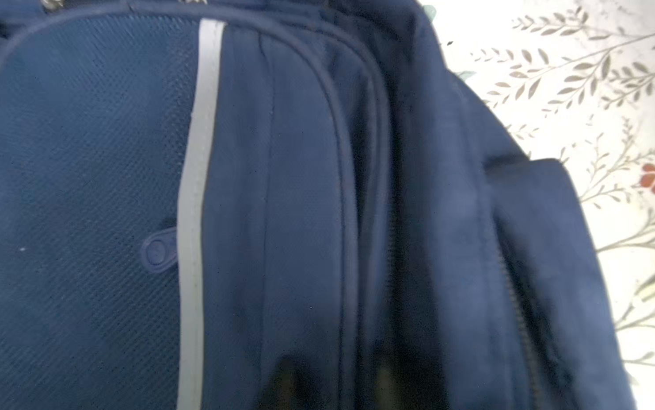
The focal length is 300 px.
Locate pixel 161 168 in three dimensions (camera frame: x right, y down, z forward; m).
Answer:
(-0.062, -0.013, 0.112)

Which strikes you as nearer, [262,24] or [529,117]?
[262,24]

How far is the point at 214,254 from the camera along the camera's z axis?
4.25 inches

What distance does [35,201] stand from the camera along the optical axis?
0.118m

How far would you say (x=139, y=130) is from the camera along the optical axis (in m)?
0.114

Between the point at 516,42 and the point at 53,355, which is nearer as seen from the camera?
the point at 53,355

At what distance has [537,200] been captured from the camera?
0.295ft

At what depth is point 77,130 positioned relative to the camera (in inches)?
4.66

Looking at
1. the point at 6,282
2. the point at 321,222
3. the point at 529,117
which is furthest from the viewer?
the point at 529,117

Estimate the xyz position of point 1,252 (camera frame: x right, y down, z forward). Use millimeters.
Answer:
(-125, 17, 117)

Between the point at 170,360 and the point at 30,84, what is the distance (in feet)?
0.387

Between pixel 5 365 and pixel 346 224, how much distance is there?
0.138m

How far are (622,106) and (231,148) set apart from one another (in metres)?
0.177

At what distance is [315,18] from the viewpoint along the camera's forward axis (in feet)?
0.395

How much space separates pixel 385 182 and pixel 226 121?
0.060 m

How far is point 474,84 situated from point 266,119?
0.373 ft

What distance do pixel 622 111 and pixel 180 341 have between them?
0.212m

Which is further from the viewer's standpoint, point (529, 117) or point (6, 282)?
point (529, 117)

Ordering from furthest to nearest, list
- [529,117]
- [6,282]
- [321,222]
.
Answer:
[529,117], [6,282], [321,222]

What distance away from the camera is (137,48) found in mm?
116

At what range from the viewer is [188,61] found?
0.112 meters

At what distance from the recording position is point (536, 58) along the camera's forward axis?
0.148 metres

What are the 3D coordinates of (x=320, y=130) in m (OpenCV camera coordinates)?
(-0.002, -0.023, 0.099)
